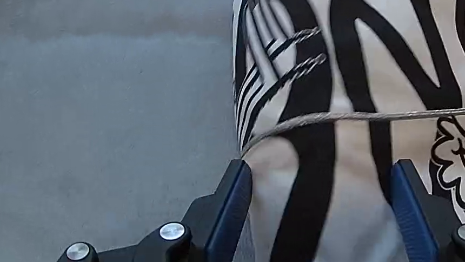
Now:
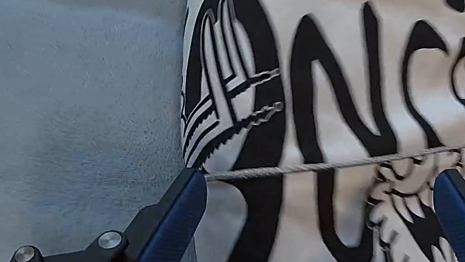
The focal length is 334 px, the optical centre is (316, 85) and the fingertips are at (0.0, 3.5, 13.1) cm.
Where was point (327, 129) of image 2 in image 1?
[379, 80]
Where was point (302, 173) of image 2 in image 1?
[354, 121]
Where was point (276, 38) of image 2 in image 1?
[311, 4]
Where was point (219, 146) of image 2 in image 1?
[265, 104]
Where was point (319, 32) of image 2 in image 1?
out of view
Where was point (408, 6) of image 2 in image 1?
out of view
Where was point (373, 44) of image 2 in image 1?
[420, 3]
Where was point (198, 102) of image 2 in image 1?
[245, 76]
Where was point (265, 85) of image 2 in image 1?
[306, 42]
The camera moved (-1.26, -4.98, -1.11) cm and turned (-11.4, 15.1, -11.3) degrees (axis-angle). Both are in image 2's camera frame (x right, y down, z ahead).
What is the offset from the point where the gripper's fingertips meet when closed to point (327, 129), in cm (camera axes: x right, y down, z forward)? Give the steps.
Same point in image 1: (379, 80)
Lens distortion: small
Without the rotation = (379, 80) rotated by (11.4, -15.1, 11.3) degrees = (297, 17)
Disparity in y = 17 − 129 = -112 px
Pixels from centre = 17 − 85 = -68 px
Depth = (focal length × move down − pixels from centre × move ahead) / disparity = (334 × (-4.98) − (-68) × (-1.11)) / (-112) = (-1663.32 − 75.48) / (-112) = -1738.8 / (-112) = 15.5 cm
Right of the camera = (x − centre x) × depth / focal length = (327 − 316) × 15.5 / 334 = 0.5 cm
Down from the camera = (y − centre y) × depth / focal length = (129 − 85) × 15.5 / 334 = 2.0 cm
From the fingertips = (right, down, depth) − fingertips = (0.5, 2.0, 15.5) − (0.0, 3.5, 13.1) = (0.5, -1.5, 2.4) cm
Between the fingers? no
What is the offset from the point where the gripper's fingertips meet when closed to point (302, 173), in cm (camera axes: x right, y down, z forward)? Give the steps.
Same point in image 1: (354, 121)
Lens distortion: small
Without the rotation = (354, 121) rotated by (11.4, -15.1, 11.3) degrees = (264, 52)
Disparity in y = 52 − 173 = -121 px
Pixels from centre = 52 − 85 = -33 px
Depth = (focal length × move down − pixels from centre × move ahead) / disparity = (334 × (-4.98) − (-33) × (-1.11)) / (-121) = (-1663.32 − 36.63) / (-121) = -1699.95 / (-121) = 14.0 cm
Right of the camera = (x − centre x) × depth / focal length = (302 − 316) × 14.0 / 334 = -0.6 cm
Down from the camera = (y − centre y) × depth / focal length = (173 − 85) × 14.0 / 334 = 3.7 cm
From the fingertips = (right, down, depth) − fingertips = (-0.6, 3.7, 14.0) − (0.0, 3.5, 13.1) = (-0.6, 0.2, 0.9) cm
Between the fingers? maybe
